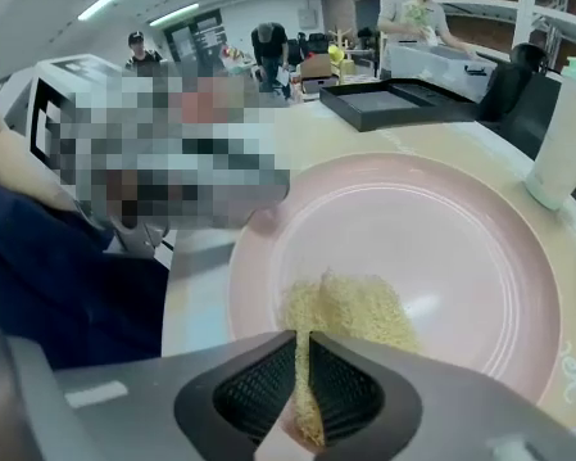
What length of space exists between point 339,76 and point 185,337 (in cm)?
124.9

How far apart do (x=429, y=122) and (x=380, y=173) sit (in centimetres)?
24.6

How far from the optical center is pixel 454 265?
12.3 centimetres

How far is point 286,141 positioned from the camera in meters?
0.32

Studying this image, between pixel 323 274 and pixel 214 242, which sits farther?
pixel 214 242

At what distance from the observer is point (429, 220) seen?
6.07 inches

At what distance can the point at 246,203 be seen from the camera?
146 mm

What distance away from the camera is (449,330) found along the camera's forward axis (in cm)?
9.7

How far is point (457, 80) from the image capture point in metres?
0.97

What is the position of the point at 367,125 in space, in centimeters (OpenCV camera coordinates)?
(13.0, -17.7, 28.5)

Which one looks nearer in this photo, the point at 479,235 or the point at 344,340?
the point at 344,340

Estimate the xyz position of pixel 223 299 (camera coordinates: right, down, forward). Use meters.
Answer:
(-0.055, 0.059, 0.157)

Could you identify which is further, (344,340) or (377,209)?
(377,209)

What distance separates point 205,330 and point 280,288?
0.235ft

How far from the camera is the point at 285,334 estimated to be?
103mm

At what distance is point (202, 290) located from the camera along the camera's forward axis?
0.17 m

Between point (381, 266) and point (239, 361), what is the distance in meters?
0.12

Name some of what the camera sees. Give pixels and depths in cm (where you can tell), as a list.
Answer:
- plate [463,258]: 12.3 cm
- sponge [350,301]
